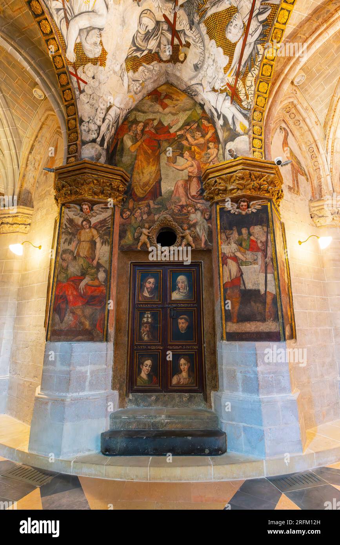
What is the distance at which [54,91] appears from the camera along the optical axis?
6.11 m

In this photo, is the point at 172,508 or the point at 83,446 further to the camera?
the point at 83,446

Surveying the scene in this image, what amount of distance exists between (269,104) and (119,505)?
7.19m

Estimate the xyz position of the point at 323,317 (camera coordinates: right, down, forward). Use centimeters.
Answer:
(362, 107, 695)

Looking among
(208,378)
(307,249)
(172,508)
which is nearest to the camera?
(172,508)

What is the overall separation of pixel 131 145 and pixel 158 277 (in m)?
3.02

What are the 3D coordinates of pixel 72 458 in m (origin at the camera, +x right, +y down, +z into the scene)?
(-1.49, 2.84, 4.50)

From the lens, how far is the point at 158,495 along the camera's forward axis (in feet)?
12.4

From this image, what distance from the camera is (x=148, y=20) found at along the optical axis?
19.2ft

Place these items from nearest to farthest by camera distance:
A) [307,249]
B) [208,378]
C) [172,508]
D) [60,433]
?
[172,508], [60,433], [208,378], [307,249]

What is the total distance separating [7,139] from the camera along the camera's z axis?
775 cm

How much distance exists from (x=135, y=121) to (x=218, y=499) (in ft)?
23.2

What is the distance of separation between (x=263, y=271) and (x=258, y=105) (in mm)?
3342

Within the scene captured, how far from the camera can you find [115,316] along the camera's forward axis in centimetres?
577

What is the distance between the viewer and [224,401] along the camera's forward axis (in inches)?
193

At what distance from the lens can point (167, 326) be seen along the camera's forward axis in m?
5.88

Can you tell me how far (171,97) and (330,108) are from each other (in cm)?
403

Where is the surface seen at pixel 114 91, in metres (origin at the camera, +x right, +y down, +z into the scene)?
(-1.16, -3.78, 6.15)

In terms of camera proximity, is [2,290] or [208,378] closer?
[208,378]

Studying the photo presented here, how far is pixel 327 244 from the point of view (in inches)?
289

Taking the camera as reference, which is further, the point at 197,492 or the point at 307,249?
the point at 307,249

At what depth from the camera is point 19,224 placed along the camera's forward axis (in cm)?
759

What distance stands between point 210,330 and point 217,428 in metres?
1.68
